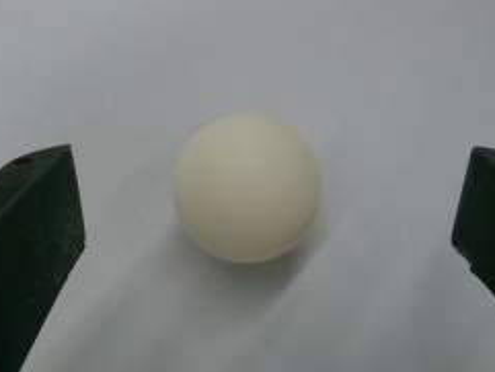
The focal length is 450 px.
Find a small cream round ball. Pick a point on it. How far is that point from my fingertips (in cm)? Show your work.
Where the fingertips would meet: pixel (259, 188), depth ≈ 10.8 cm
Small cream round ball: pixel (247, 188), depth ≈ 10.7 cm
Ahead = object depth − fingertip depth = 10.7 − 10.8 = -0.1 cm
Right of the fingertips ≈ -0.3 cm
Down from the fingertips ≈ 0.0 cm
Distance = √(ahead² + right² + down²) = √((-0.1)² + (-0.3)² + 0.0²) = 0.3 cm
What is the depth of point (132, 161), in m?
0.144
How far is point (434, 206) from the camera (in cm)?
14.4
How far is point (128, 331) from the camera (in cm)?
12.1
